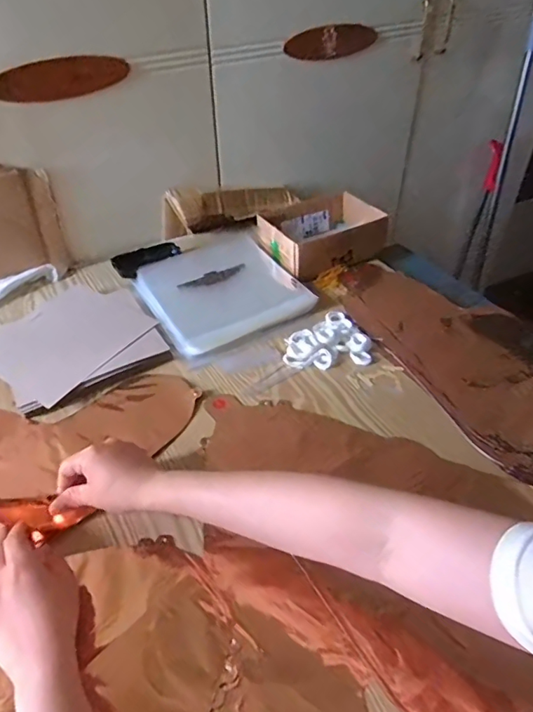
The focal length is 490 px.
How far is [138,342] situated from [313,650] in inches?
17.09

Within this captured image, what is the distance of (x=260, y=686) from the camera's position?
39.0cm

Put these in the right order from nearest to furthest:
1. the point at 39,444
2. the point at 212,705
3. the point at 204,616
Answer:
the point at 212,705, the point at 204,616, the point at 39,444

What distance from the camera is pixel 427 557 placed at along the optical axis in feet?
1.101

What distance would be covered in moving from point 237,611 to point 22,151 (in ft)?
2.240

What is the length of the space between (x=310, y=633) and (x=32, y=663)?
0.217 meters

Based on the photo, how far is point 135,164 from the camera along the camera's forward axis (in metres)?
0.824

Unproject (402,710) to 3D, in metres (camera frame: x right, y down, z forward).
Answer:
(0.105, 0.272, 0.378)

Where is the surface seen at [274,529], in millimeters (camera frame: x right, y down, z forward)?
(7, 140, 397)

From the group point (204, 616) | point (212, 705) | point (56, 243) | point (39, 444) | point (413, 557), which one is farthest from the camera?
point (56, 243)

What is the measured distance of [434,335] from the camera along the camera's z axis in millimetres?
777

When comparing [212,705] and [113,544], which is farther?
[113,544]

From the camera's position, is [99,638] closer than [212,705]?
No

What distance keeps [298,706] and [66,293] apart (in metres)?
0.634

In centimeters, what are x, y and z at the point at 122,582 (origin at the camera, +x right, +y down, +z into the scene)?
(-13.1, 20.6, 44.9)

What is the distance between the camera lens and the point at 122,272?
0.814 meters

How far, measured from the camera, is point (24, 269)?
808mm

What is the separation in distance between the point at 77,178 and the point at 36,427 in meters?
0.420

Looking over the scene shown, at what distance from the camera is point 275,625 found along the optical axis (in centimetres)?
42.3

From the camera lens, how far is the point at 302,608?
17.20 inches

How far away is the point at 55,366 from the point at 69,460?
0.689 feet

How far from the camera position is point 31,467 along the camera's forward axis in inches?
21.33

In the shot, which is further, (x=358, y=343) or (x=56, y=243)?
(x=56, y=243)
